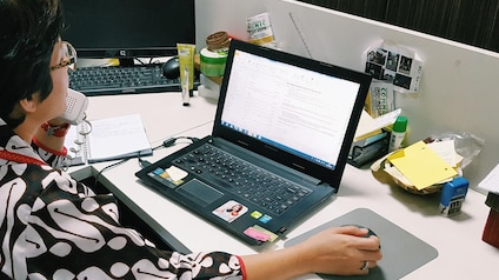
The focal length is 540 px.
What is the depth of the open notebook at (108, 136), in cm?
150.1
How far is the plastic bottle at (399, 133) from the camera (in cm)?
132.6
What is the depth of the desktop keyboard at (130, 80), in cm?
184.2
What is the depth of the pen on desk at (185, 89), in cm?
171.5
